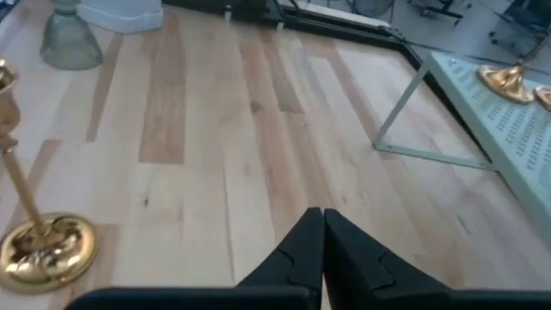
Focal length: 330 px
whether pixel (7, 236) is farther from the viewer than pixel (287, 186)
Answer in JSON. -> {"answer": false}
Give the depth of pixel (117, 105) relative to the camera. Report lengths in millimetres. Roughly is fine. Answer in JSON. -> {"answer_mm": 403}
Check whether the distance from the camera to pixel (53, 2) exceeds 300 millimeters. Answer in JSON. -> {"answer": true}
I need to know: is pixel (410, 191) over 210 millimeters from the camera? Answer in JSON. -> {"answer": true}
